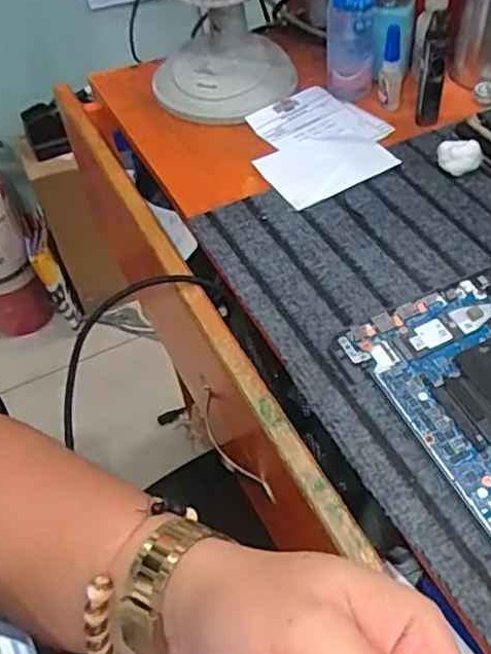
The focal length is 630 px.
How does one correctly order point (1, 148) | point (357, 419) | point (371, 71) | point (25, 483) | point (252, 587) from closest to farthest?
point (252, 587)
point (25, 483)
point (357, 419)
point (371, 71)
point (1, 148)

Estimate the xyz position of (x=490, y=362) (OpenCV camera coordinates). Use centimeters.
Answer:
(16.9, 2.5, 41.3)

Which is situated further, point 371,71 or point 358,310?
point 371,71

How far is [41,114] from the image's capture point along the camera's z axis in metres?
1.255

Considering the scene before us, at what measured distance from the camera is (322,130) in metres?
0.631

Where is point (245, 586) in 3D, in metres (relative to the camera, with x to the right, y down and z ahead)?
(0.001, 0.094, 0.231)

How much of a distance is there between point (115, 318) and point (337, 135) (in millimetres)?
1005

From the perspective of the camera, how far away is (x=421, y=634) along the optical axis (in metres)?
0.217

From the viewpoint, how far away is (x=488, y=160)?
0.548 m

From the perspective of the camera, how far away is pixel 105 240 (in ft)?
4.471

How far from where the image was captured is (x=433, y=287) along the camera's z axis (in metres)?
0.474

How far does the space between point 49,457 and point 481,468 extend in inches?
9.83

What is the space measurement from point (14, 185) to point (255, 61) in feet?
2.877

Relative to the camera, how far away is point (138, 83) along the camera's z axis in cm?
70.2

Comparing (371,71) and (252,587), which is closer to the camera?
(252,587)

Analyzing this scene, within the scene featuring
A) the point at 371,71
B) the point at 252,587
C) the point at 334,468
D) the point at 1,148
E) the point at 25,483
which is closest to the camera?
the point at 252,587

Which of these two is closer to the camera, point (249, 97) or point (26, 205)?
point (249, 97)

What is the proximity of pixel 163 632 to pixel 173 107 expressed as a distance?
0.549 metres

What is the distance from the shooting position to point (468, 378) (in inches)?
16.06

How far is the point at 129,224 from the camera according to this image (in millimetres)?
1302

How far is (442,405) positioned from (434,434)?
0.86 inches

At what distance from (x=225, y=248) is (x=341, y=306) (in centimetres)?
11.7

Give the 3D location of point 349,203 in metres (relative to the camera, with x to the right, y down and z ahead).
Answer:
(0.094, -0.111, 0.550)
